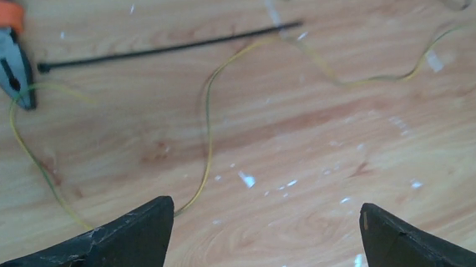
lateral gap from the gripper to the pliers at (13, 72) - left by 8 in
the pliers at (13, 72) axial distance ahead of gripper - 5 in
